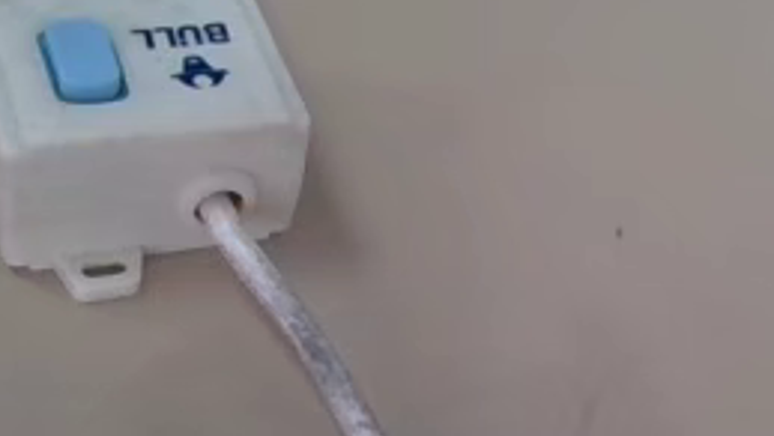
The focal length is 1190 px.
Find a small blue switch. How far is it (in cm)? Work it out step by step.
Pixel: (85, 64)
Edge pixels: (49, 71), (117, 52)
Size in pixels = √((117 - 49)² + (71 - 52)²) = 71 px
Physical size ≈ 1.3 cm
Depth = focal length · physical size / size in pixels = 1190 · 1.3 / 71 = 21.8 cm
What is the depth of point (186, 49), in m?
0.221
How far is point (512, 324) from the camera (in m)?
0.258
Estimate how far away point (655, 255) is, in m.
0.285
